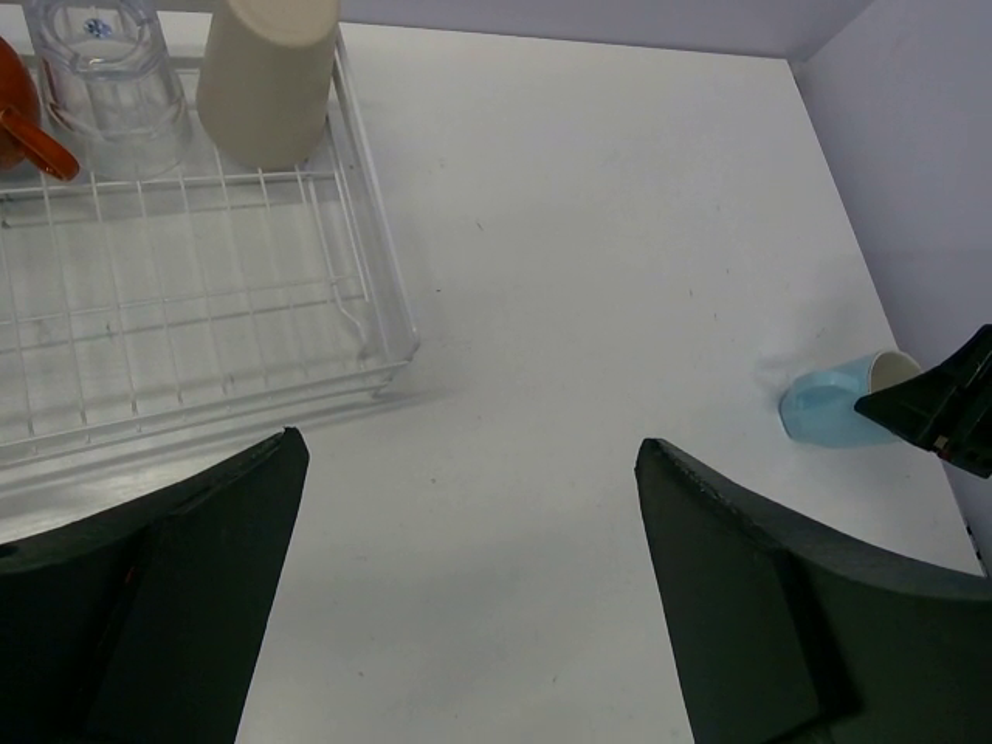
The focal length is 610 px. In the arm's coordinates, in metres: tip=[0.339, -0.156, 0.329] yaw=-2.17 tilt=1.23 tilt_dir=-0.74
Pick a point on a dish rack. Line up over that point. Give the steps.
Dish rack: at (214, 301)
Where the gripper would land: (313, 530)
Offset right in the picture ≈ -0.088 m
Offset up in the picture ≈ 0.159 m
Picture right, in the arm's axes = (cos(yaw), sin(yaw)) = (cos(-2.17), sin(-2.17)) = (-0.564, -0.826)
Picture up, in the arm's axes = (-sin(yaw), cos(yaw)) = (0.826, -0.564)
Move = offset right × picture right + offset up × picture up = -0.088 × (-0.564, -0.826) + 0.159 × (0.826, -0.564) = (0.181, -0.017) m
New position = tip + move = (0.339, -0.156) + (0.181, -0.017) = (0.520, -0.173) m
Length of the move = √(0.181² + (-0.017)²) = 0.182 m
Lined up before the move (within 0.02 m)? 0.182 ≥ 0.02, so no
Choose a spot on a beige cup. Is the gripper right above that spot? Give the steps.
Beige cup: at (267, 70)
Where the gripper would land: (313, 530)
Offset right in the picture ≈ -0.070 m
Offset up in the picture ≈ 0.239 m
Picture right, in the arm's axes = (cos(yaw), sin(yaw)) = (cos(-2.17), sin(-2.17)) = (-0.564, -0.826)
Picture up, in the arm's axes = (-sin(yaw), cos(yaw)) = (0.826, -0.564)
Move = offset right × picture right + offset up × picture up = -0.070 × (-0.564, -0.826) + 0.239 × (0.826, -0.564) = (0.237, -0.077) m
New position = tip + move = (0.339, -0.156) + (0.237, -0.077) = (0.576, -0.233) m
Length of the move = √(0.237² + (-0.077)²) = 0.249 m
Lined up (within 0.02 m)? 0.249 ≥ 0.02, so no
